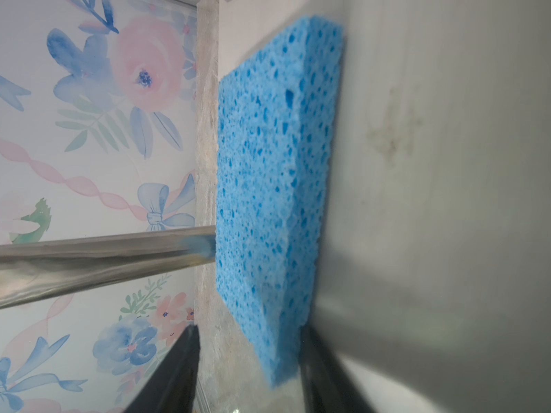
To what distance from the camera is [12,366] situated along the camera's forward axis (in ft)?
1.24

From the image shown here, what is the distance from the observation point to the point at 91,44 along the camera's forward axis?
34.5 cm

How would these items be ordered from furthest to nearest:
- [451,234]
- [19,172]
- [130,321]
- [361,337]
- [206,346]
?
1. [130,321]
2. [206,346]
3. [19,172]
4. [361,337]
5. [451,234]

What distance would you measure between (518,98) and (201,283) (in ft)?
1.56

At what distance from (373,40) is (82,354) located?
0.68 meters

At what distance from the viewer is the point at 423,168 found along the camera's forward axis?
61 millimetres

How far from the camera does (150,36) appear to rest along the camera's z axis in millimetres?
388

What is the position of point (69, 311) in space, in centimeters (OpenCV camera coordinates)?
(-41.1, 19.7, 41.4)

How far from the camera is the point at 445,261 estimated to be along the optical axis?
0.06 metres

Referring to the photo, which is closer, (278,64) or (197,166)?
(278,64)

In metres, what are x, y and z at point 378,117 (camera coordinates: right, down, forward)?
(0.028, -0.023, 0.069)

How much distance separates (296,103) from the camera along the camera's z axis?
2.98 inches

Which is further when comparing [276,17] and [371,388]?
[276,17]

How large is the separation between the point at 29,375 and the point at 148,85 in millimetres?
581

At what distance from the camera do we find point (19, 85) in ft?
1.00

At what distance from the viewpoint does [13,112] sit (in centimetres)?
30.8

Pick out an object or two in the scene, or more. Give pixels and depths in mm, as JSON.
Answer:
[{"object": "blue sponge", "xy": [268, 178], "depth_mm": 91}]

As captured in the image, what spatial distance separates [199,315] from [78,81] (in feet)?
1.53
